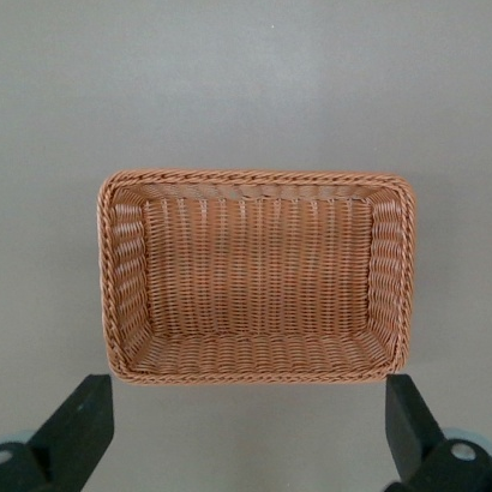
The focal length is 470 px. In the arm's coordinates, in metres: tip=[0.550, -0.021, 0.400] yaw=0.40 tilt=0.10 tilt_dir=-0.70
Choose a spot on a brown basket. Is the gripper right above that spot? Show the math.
Brown basket: at (258, 181)
Going straight down, the gripper lands at: (255, 201)
Gap right in the image ≈ 0.004 m
Gap up in the image ≈ 0.031 m
Image right, in the arm's axes = (cos(yaw), sin(yaw)) = (cos(0.40), sin(0.40)) = (0.921, 0.389)
Image up, in the arm's axes = (-sin(yaw), cos(yaw)) = (-0.389, 0.921)
Move = gap right × image right + gap up × image up = 0.004 × (0.921, 0.389) + 0.031 × (-0.389, 0.921) = (-0.008, 0.030) m
Target = tip + move = (0.550, -0.021) + (-0.008, 0.030) = (0.542, 0.009) m
Length of the move = √((-0.008)² + 0.030²) = 0.031 m
Lined up (within 0.02 m)? 0.031 ≥ 0.02, so no
